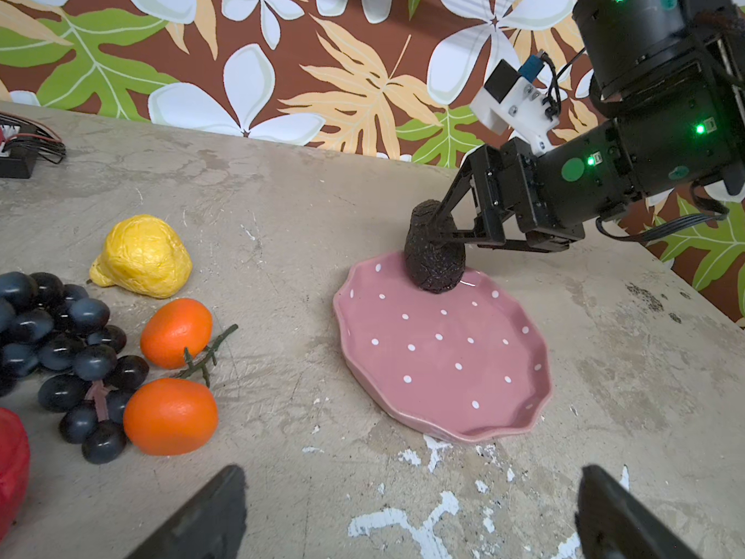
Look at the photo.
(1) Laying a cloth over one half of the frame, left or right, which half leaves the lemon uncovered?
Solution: right
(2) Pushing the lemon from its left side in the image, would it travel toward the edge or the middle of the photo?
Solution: the middle
